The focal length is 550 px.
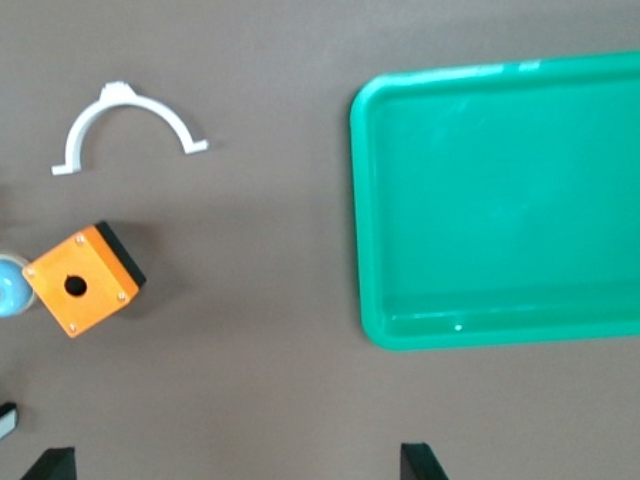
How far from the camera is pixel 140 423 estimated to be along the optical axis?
58.5 cm

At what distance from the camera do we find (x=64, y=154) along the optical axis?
517mm

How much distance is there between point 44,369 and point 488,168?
50.1 cm

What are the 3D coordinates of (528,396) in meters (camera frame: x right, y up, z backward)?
(0.218, -0.166, -0.591)

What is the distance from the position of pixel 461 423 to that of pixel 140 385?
34.7 centimetres

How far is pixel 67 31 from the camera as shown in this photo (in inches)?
19.36

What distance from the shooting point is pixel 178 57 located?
1.644ft

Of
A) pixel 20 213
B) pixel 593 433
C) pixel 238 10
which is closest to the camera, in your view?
pixel 238 10

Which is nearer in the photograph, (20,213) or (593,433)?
(20,213)

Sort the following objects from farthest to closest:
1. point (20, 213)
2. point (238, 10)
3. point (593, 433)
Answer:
point (593, 433) → point (20, 213) → point (238, 10)

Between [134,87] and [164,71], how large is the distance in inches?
1.27

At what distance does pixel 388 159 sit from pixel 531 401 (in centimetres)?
29.9

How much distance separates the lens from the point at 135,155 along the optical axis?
0.520 metres

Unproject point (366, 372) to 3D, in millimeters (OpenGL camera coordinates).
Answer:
(48, -139, -579)

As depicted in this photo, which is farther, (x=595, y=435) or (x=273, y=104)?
(x=595, y=435)

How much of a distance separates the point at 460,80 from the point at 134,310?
38.4cm

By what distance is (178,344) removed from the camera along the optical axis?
1.855 ft

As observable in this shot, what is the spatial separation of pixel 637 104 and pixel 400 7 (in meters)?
0.235

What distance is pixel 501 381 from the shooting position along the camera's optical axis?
1.922ft

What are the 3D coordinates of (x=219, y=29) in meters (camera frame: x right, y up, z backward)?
(-0.091, 0.192, -0.497)

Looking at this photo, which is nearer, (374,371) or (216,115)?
(216,115)

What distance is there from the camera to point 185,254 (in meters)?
0.543

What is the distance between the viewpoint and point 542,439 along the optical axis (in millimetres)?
603
